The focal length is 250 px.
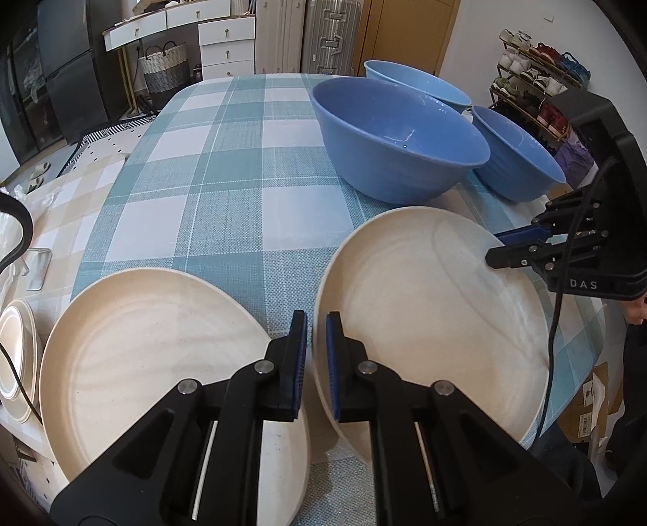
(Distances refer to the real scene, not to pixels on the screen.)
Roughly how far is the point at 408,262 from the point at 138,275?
19.7 cm

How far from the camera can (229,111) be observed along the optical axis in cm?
33.0

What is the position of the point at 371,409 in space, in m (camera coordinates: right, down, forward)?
(0.017, 0.047, 0.061)

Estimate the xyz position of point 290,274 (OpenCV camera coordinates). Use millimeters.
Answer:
(-18, 17, 184)

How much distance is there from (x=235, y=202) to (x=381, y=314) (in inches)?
6.30

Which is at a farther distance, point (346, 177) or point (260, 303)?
point (346, 177)

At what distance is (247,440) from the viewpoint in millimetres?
45

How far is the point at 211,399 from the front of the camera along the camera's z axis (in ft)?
0.205

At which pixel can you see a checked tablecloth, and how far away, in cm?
(210, 194), 22.3 cm

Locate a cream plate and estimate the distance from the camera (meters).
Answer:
(425, 323), 0.160 meters

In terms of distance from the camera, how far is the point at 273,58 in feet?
4.432

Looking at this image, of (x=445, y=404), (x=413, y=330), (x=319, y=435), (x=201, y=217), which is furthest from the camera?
(x=201, y=217)

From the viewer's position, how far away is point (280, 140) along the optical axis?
286 mm

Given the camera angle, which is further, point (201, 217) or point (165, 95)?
point (165, 95)

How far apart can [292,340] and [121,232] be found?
0.210 metres

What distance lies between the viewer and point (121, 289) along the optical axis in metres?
0.134

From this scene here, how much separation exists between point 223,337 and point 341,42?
1.973 metres

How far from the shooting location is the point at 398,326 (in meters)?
0.156

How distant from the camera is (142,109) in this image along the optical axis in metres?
1.357
